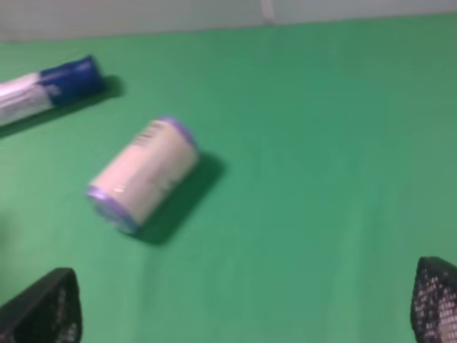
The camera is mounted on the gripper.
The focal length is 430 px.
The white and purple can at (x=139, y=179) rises 6.1 cm from the table.
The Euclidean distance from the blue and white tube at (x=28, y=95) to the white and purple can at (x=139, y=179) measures 22.3 cm.
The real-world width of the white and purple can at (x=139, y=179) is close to 6.0 cm.
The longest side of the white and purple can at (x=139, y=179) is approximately 11.6 cm.
